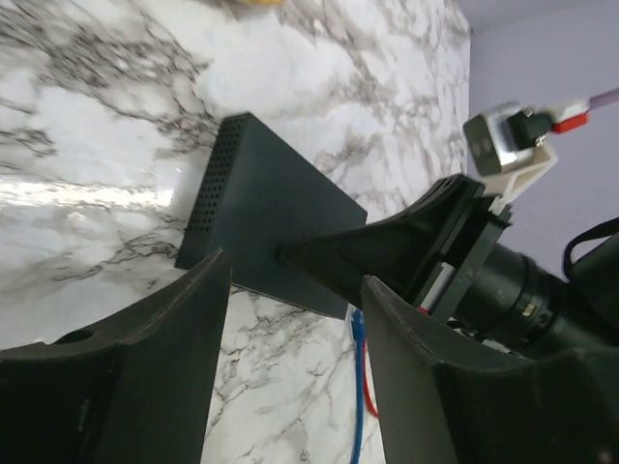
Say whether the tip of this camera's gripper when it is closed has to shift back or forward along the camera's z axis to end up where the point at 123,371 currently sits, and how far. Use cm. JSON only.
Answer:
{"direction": "back", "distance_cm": 8.3}

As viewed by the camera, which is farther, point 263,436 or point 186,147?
point 263,436

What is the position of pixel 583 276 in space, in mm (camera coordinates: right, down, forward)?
(151, 22, 208)

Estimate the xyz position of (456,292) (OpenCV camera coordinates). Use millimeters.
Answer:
(80, 31, 209)

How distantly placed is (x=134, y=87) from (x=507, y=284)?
23.0 cm

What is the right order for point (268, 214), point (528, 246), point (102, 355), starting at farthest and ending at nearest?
1. point (528, 246)
2. point (268, 214)
3. point (102, 355)

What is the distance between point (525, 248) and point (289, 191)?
585 mm

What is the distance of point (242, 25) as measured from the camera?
24.9cm

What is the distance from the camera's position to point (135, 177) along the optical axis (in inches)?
7.70

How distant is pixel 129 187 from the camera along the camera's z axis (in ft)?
0.633

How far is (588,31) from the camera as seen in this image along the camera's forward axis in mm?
626

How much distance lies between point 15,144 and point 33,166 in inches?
0.40

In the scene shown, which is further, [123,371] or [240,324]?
[240,324]

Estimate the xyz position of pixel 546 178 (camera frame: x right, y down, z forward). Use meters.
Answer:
(0.413, -0.103, 0.660)

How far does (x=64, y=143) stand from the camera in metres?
0.168

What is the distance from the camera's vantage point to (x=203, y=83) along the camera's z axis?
0.227 meters

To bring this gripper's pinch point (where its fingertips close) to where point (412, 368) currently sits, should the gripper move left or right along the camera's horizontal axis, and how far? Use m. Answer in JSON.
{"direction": "right", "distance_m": 0.027}

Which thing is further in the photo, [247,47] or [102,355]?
[247,47]

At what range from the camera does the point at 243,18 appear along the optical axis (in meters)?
0.250

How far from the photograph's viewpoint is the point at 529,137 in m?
0.221

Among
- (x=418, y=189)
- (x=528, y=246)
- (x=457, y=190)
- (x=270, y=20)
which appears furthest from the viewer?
(x=528, y=246)

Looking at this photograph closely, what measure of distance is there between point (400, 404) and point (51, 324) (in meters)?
0.159

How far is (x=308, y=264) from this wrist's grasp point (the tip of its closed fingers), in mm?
89

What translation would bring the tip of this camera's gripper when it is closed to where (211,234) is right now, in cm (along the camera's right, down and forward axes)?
(-4.8, -2.0, 5.6)

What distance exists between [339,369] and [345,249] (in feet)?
0.582

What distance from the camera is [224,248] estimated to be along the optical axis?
212mm

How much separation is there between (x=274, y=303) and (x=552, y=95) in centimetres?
65.4
